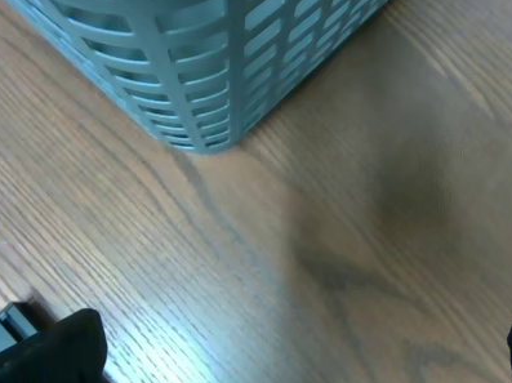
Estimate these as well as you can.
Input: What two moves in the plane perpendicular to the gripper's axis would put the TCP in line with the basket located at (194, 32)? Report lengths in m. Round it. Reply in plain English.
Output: Aligning the claw with the basket located at (194, 32) in the gripper's own frame takes 0.04 metres to the left and 0.06 metres up.
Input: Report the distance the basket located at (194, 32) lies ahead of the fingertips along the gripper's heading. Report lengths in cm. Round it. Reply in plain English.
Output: Counting only the direction the gripper points, the basket located at (194, 32) is ahead of the jaw tips by 10 centimetres.
